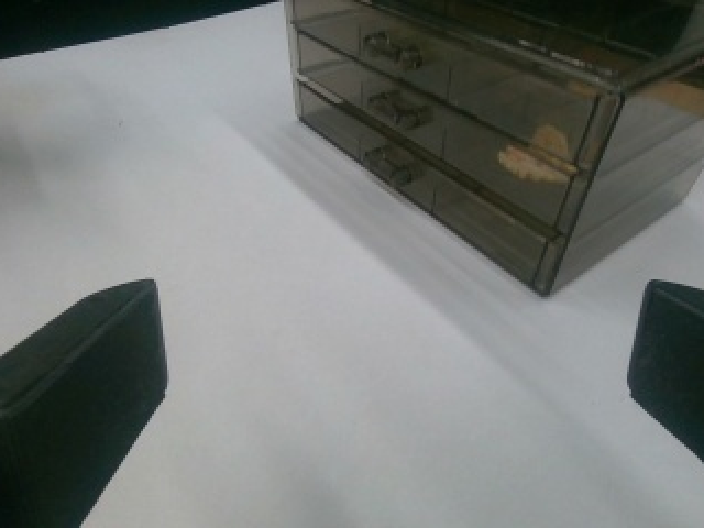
Estimate depth: the spot at pixel (625, 357). [inches] Tell me briefly.
=> Roughly 8.2 inches.
How far from the spot at pixel (625, 357) is the spot at pixel (599, 328)? [inches] Tell me briefly.
=> Somewhere around 0.7 inches.
How far away does the spot at pixel (599, 328) sit from the point where this was shot? [inches] Tell me briefly.
=> Looks like 8.7 inches.
How far does the camera sit from the spot at pixel (581, 392)? [inches] Tell me briefly.
=> Its depth is about 7.7 inches.
Give me the range from the camera to the spot at pixel (476, 342). [inches] Tell me briefly.
=> Depth: 8.5 inches.
From the spot at pixel (476, 342), how far is the spot at pixel (581, 392)? [inches] Tell me briefly.
=> Approximately 1.8 inches.
Measure the spot at pixel (463, 31) to the spot at pixel (240, 342), straight line. [inches] Tell me briefly.
=> Roughly 6.7 inches in a straight line.
Estimate depth: the spot at pixel (463, 31). [inches] Tell me briefly.
=> The camera is 8.2 inches from the spot at pixel (463, 31).
